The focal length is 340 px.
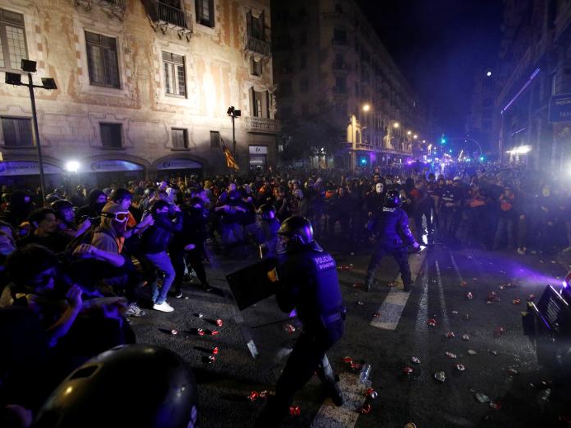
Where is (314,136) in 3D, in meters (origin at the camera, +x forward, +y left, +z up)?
(38.53, -3.38, 8.86)

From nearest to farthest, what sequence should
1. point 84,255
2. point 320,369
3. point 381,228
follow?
point 320,369 < point 84,255 < point 381,228

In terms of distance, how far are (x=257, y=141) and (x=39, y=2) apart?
1678 centimetres

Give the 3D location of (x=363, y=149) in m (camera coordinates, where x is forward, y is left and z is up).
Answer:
(54.00, -12.60, 10.39)

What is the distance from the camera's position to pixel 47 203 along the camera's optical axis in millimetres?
10232

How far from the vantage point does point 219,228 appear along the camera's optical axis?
997 cm

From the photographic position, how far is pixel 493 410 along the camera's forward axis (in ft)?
11.6

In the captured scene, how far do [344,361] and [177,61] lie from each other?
1017 inches

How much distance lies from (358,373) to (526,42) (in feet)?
147

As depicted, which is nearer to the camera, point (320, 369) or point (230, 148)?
point (320, 369)

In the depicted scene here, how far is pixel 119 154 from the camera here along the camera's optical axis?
21745 millimetres

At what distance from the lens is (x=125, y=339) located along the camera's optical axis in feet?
10.5

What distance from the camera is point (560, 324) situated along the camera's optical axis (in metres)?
3.29

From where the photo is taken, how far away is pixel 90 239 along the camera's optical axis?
4.91 metres

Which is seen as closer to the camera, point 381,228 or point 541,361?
point 541,361

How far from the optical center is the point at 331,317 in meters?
3.25

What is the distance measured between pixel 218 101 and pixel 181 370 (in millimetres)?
27812

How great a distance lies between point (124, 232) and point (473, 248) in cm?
952

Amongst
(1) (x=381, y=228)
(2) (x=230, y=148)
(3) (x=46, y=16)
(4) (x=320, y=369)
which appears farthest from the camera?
(2) (x=230, y=148)

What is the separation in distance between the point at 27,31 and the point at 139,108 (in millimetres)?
6377

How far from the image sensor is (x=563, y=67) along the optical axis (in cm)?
2185

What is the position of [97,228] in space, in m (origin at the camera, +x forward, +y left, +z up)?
(5.00, 2.68, -0.21)

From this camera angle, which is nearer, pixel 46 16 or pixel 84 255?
pixel 84 255
